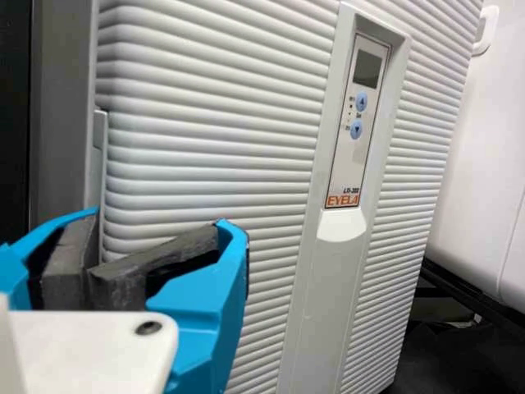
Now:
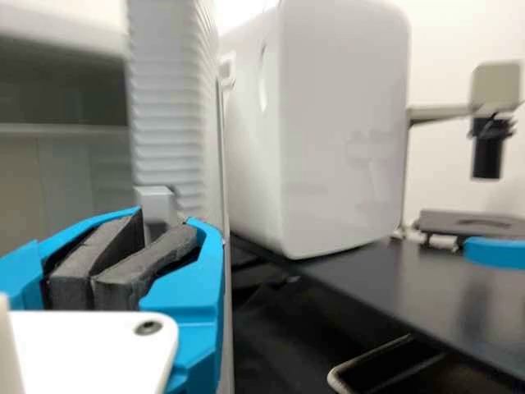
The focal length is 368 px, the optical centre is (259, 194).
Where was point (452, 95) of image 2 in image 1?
out of view
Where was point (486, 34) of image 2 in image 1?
out of view
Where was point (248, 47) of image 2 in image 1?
out of view
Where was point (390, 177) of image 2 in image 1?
out of view
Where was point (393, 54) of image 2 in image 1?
out of view
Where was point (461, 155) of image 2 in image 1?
out of view
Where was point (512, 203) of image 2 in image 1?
out of view
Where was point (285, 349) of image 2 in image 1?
out of view
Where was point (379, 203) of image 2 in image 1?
out of view
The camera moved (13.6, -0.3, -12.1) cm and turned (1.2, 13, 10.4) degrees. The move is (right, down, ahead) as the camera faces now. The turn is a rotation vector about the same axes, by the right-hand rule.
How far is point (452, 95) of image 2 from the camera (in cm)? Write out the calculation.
In image 1: out of view, so can't triangulate
Estimated depth ≈ 109.7 cm
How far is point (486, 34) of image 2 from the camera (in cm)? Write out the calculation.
In image 1: out of view, so can't triangulate
Estimated depth ≈ 101.3 cm
